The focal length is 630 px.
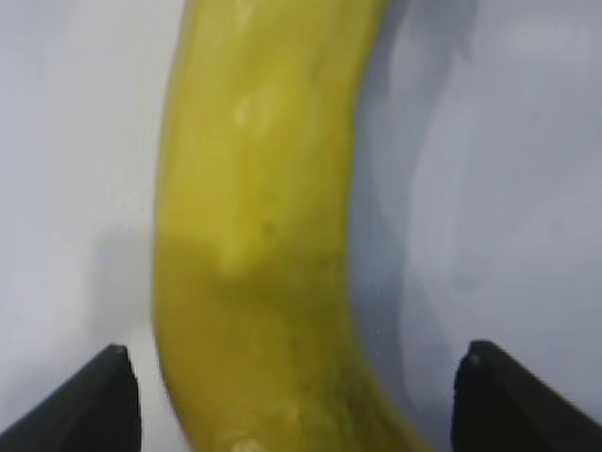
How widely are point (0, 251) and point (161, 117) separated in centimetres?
4.6

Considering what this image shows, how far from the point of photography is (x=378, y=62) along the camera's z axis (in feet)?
0.450

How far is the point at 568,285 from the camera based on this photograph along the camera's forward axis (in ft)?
0.472

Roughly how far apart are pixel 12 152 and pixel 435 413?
4.32 inches

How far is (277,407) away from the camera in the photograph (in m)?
0.105

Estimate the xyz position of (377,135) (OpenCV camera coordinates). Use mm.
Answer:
(17, -20, 139)

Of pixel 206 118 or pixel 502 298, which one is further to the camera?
pixel 502 298

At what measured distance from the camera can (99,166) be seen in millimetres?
137

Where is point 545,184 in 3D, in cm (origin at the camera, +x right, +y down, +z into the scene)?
(5.4, -0.9, 14.1)

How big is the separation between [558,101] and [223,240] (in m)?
0.084

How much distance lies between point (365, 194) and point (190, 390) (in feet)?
0.190

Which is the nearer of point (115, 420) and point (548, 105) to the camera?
point (115, 420)

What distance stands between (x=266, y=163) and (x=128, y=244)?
0.174ft

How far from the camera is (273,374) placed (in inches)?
4.10

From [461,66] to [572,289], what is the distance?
0.183 ft

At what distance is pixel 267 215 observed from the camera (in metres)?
0.100

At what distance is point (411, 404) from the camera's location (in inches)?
5.71

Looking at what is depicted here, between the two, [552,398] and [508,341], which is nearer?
[552,398]

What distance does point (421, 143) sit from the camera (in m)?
0.139

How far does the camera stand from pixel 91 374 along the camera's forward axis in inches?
4.03

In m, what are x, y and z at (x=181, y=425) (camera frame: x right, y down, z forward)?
(-0.021, 0.035, 0.112)
